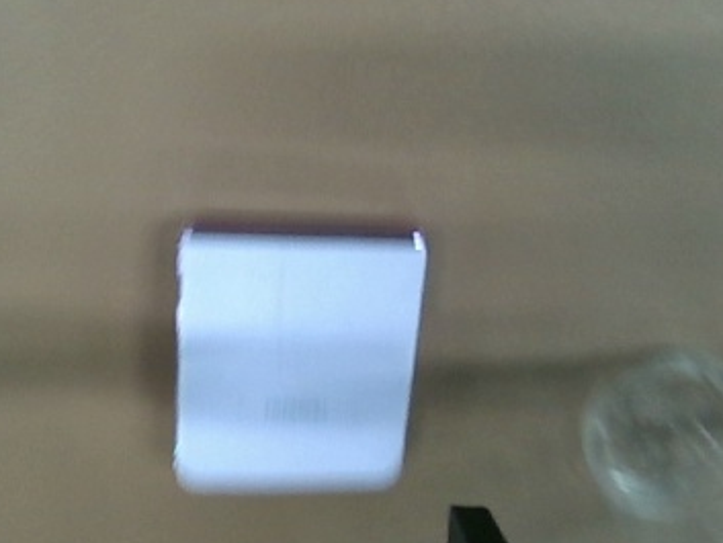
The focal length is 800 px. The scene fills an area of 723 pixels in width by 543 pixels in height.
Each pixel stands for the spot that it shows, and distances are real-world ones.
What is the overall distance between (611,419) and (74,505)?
195 mm

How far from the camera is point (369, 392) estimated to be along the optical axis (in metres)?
0.272

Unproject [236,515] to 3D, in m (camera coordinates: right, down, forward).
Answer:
(-0.046, 0.088, 0.288)

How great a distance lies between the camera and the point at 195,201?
0.244 m

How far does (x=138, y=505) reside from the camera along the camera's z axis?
0.280 metres

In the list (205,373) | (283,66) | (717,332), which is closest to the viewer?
(283,66)

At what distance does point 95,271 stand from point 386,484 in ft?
0.426

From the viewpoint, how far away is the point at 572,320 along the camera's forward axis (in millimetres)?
281

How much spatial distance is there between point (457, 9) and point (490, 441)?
151mm

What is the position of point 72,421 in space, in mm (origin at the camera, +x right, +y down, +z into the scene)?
(-99, 51, 264)

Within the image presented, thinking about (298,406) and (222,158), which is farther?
(298,406)

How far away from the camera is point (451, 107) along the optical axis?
0.247 metres

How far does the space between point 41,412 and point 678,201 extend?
0.224 metres

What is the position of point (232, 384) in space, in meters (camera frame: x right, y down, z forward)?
(-0.043, 0.037, 0.263)

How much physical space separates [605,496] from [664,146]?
0.133 metres

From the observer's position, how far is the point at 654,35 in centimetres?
25.0

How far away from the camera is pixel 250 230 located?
25.1 cm

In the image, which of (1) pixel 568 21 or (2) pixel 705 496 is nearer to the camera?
(1) pixel 568 21

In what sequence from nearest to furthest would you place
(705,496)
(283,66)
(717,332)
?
(283,66)
(717,332)
(705,496)

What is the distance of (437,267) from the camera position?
266 millimetres

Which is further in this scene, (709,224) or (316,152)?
(709,224)

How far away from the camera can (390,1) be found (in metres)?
0.233
